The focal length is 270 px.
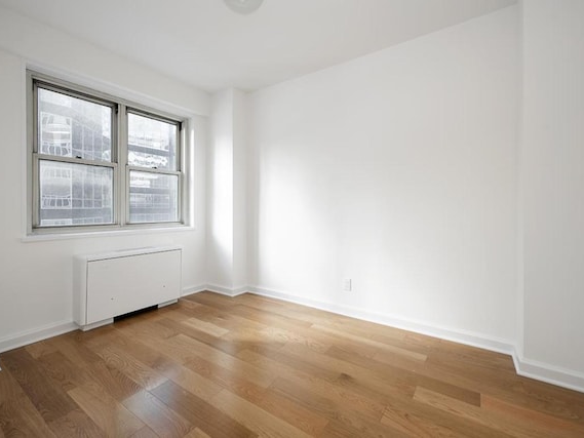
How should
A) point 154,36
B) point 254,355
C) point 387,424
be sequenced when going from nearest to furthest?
point 387,424, point 254,355, point 154,36

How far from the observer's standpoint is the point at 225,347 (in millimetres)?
2258

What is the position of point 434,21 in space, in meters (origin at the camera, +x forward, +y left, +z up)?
(2.23, -1.19, 1.65)

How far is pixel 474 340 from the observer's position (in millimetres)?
2216

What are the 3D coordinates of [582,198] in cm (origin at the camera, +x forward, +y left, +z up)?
(165, -182, 13)

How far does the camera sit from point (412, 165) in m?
2.50

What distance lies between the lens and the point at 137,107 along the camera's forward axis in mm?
3213

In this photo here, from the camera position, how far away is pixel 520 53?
6.40 feet

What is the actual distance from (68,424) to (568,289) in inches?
119

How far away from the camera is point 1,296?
2.26 meters

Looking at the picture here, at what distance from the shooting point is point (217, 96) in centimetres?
373

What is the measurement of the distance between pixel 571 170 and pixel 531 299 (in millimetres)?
873

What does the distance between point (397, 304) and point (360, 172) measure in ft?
4.46

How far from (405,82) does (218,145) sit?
2416mm

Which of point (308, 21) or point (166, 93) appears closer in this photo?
point (308, 21)

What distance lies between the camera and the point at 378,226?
2.71 meters

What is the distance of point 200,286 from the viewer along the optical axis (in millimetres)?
3821

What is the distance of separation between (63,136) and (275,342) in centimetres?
280

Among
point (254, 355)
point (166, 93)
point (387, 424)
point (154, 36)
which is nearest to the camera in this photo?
point (387, 424)

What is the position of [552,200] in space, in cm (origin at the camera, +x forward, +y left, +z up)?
(172, -171, 12)

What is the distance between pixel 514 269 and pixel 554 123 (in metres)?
1.07

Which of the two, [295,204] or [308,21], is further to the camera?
[295,204]
